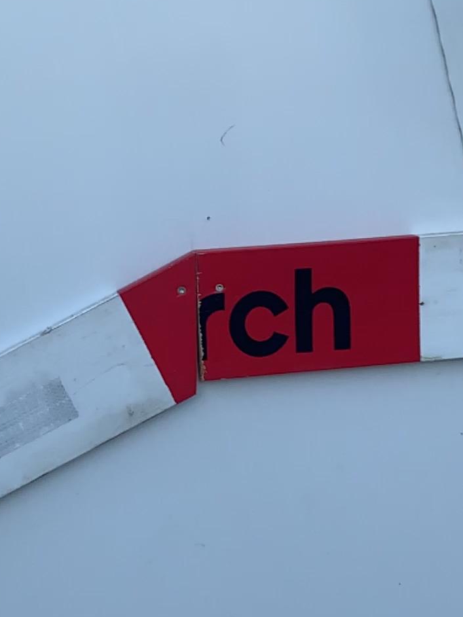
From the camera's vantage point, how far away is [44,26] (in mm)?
1097

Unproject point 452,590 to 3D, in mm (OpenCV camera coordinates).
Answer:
(269, 346, 1310)

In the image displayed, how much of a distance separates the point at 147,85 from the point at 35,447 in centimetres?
42

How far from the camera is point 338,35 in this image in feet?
3.83

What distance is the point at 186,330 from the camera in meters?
1.16

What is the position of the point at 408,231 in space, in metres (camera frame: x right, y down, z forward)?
(0.20, -0.09, 1.22)

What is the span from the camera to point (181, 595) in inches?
48.5

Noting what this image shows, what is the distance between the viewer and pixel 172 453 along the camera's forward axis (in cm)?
120

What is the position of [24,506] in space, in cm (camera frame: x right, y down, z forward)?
(-23, 23, 117)

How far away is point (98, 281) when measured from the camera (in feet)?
3.79

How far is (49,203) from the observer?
1130mm

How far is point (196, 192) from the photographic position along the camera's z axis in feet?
3.81

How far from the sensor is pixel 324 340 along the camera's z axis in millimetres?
1197
